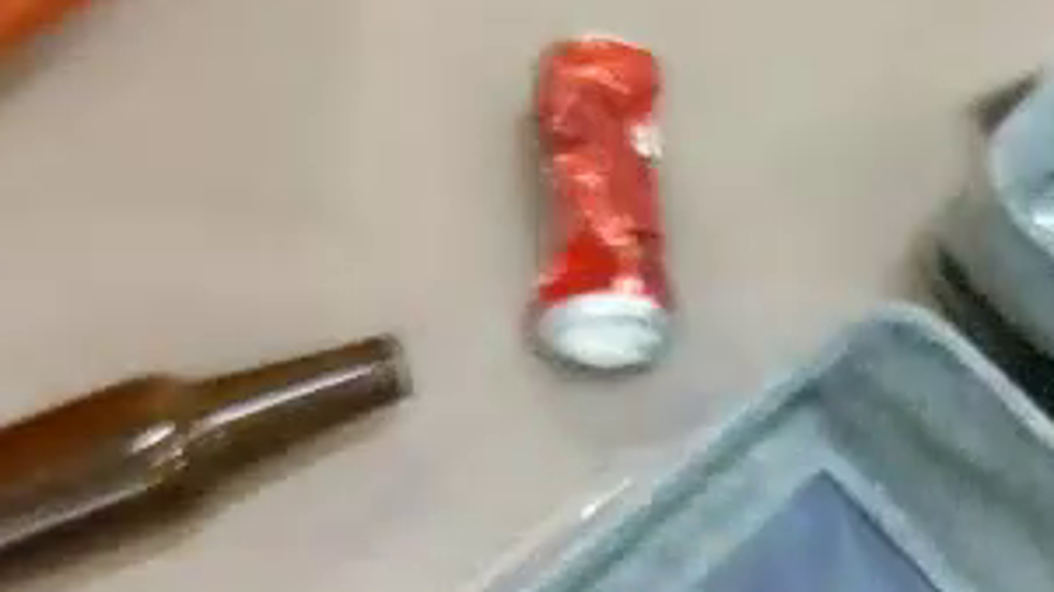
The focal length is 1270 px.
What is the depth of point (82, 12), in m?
0.508
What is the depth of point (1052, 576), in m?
0.466
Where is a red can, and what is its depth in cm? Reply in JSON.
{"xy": [597, 197], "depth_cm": 47.1}
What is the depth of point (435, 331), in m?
0.482
